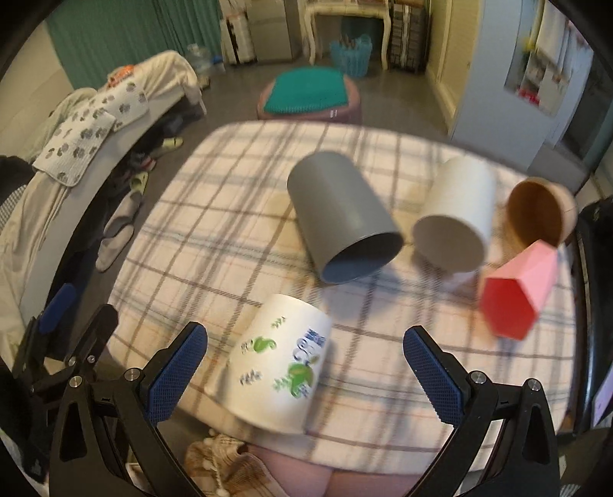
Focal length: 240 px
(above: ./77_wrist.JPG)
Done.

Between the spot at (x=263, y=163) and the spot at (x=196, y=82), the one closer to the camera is the spot at (x=263, y=163).
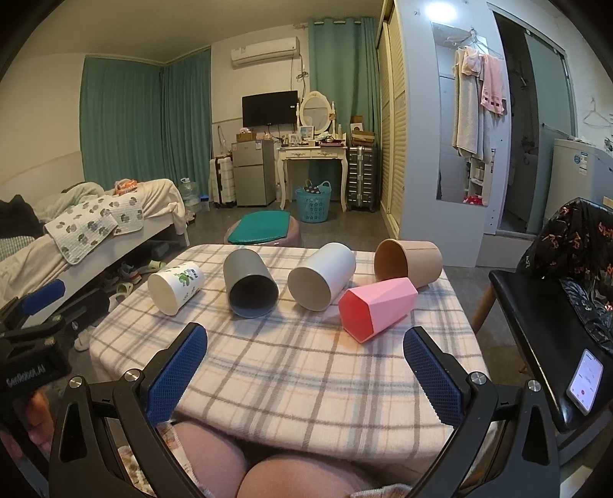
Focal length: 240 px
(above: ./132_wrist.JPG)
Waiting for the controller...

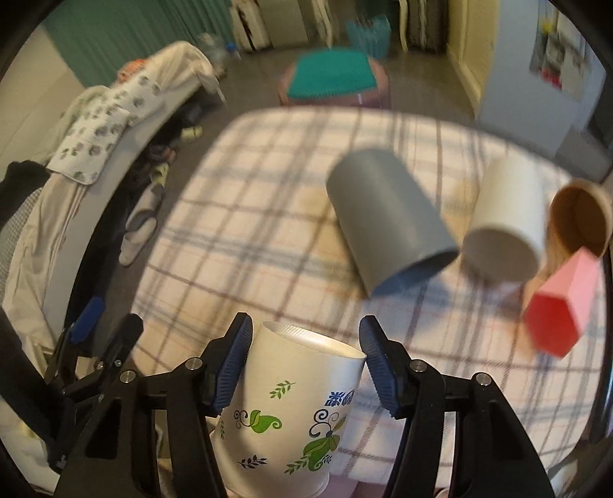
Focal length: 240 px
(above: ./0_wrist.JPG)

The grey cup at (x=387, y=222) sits 13.4 cm from the camera.
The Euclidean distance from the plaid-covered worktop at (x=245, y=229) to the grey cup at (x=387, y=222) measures 14.9 cm.
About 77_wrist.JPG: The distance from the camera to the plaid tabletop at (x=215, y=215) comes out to 25.7 cm.
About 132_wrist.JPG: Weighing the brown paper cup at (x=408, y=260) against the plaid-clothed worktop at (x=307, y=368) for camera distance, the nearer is the plaid-clothed worktop.
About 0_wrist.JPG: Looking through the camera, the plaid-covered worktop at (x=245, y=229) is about 23.4 cm away.
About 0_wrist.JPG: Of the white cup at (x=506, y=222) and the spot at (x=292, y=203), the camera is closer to the white cup at (x=506, y=222).
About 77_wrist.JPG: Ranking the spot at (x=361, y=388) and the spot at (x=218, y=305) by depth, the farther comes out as the spot at (x=218, y=305).
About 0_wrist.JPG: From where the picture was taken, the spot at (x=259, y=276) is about 21.0 cm away.
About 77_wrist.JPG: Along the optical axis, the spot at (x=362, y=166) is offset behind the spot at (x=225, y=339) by 7.7 cm.
